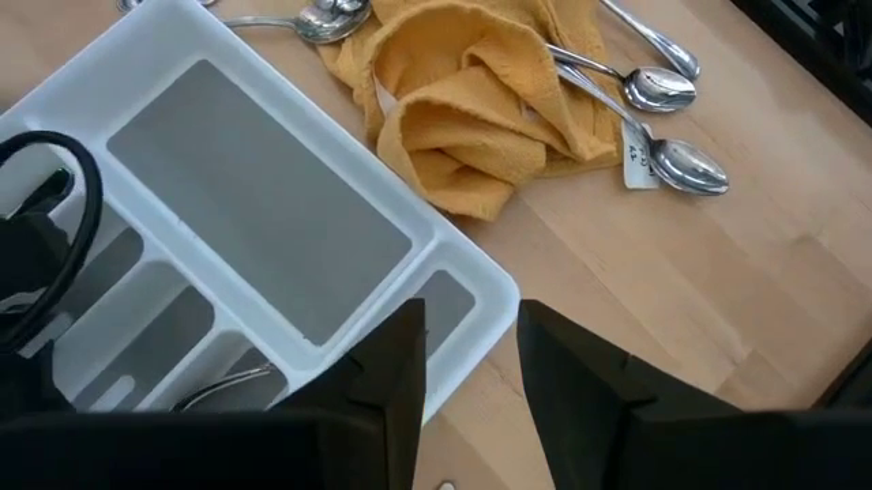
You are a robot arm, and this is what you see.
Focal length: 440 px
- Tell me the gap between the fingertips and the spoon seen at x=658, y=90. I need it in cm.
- about 29.5 centimeters
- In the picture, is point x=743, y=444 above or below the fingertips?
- below
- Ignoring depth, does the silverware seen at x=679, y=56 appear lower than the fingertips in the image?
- no
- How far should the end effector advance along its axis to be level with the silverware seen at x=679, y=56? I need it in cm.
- about 27.0 centimeters
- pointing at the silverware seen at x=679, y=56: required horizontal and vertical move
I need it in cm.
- right: 17.8 centimeters and up: 7.3 centimeters
